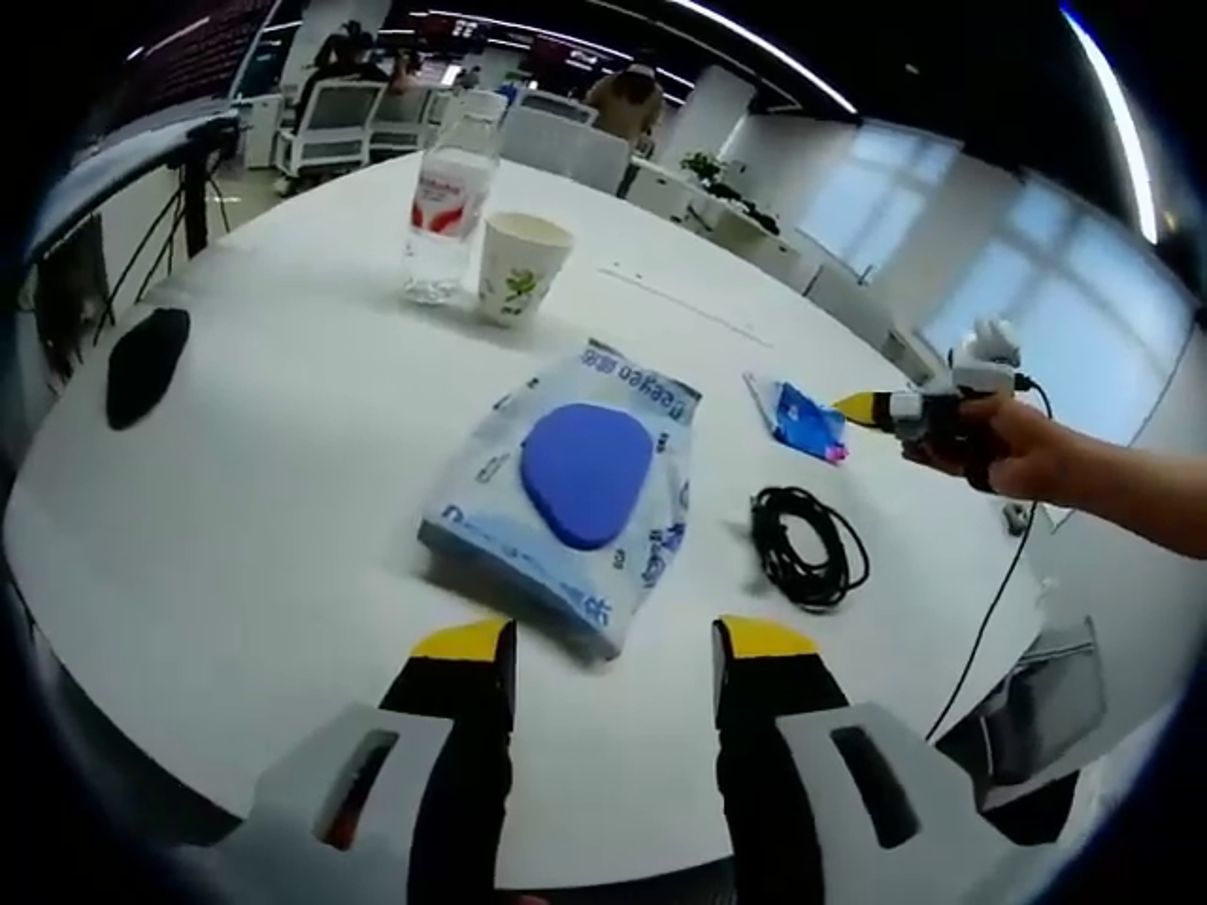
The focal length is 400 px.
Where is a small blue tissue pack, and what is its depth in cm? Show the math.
Pixel: (562, 494)
Endpoints: (476, 429), (679, 545)
Span in the image = sqrt((679 - 476)^2 + (545 - 429)^2) = 234 px
Actual span ≈ 13.1 cm
Depth = focal length * actual span / span in the image = 400 * 13.1 / 234 = 22.4 cm
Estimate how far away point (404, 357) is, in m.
0.235
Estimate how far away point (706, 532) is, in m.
0.251
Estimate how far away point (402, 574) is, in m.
0.152
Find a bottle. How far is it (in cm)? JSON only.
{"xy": [459, 168], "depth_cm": 20.5}
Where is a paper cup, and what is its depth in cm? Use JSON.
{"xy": [525, 249], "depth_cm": 25.0}
